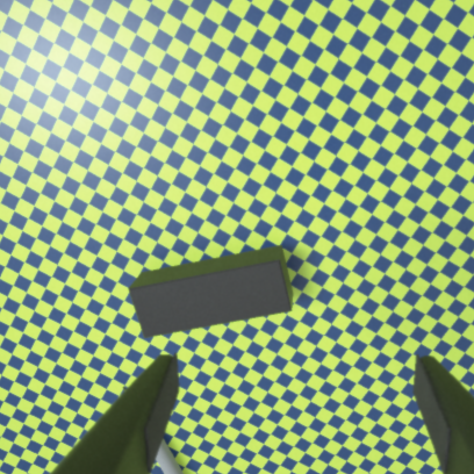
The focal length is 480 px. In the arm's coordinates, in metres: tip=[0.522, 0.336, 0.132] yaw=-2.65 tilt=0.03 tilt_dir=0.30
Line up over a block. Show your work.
Block: at (213, 292)
Spot straight below the gripper: (300, 246)
Offset right in the picture: about -0.045 m
Offset up in the picture: about -0.018 m
Picture right, in the arm's axes = (cos(yaw), sin(yaw)) = (cos(-2.65), sin(-2.65)) = (-0.882, -0.472)
Picture up, in the arm's axes = (-sin(yaw), cos(yaw)) = (0.472, -0.882)
Move = offset right * picture right + offset up * picture up = -0.045 * (-0.882, -0.472) + (-0.018) * (0.472, -0.882) = (0.031, 0.037) m
Target = tip + move = (0.522, 0.336) + (0.031, 0.037) = (0.553, 0.373) m
Distance to move = sqrt(0.031^2 + 0.037^2) = 0.048 m
Lined up before the move (within 0.02 m)? 0.048 >= 0.02, so no
